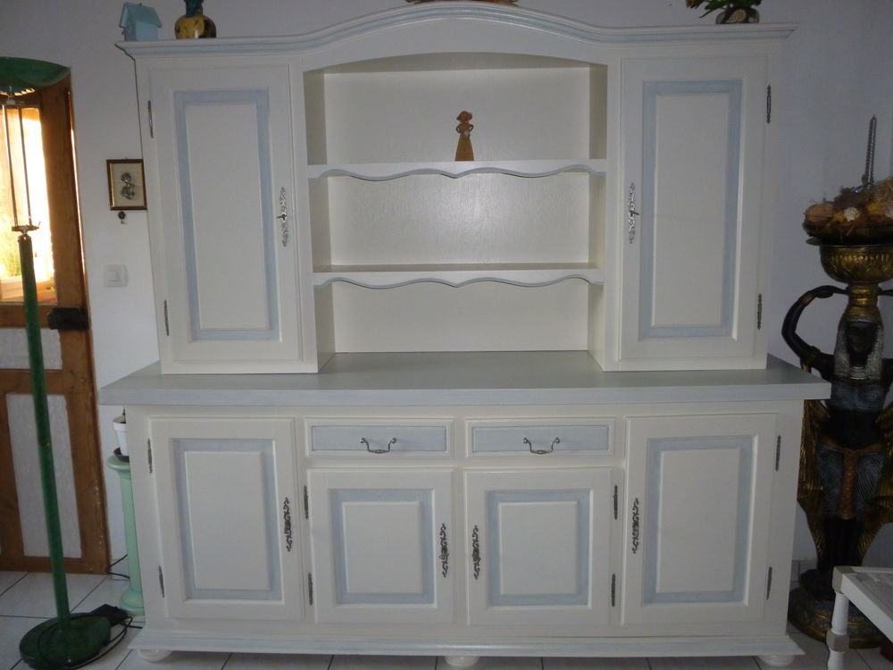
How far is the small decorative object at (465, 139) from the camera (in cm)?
224.8
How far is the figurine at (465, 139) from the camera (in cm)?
224.8
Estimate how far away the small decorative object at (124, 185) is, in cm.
250.8
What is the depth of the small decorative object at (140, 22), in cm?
219.6
